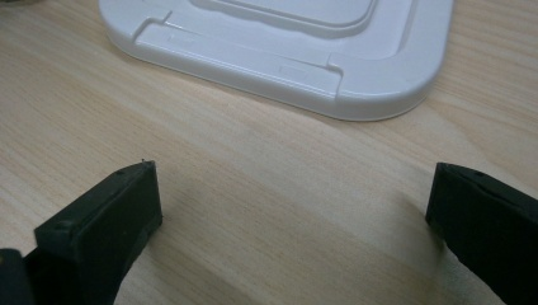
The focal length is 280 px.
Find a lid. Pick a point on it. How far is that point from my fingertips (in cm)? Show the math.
Where the fingertips would meet: pixel (290, 168), depth ~ 11.2 cm
Lid: pixel (286, 38), depth ~ 12.9 cm
Ahead = object depth - fingertip depth = 12.9 - 11.2 = 1.7 cm
Right of the fingertips ~ -0.1 cm
Down from the fingertips ~ -6.0 cm
Distance = sqrt(ahead**2 + right**2 + down**2) = sqrt(1.7**2 + (-0.1)**2 + (-6.0)**2) = 6.2 cm
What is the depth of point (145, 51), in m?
0.12
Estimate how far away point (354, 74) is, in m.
0.11
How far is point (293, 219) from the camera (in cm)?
9.6
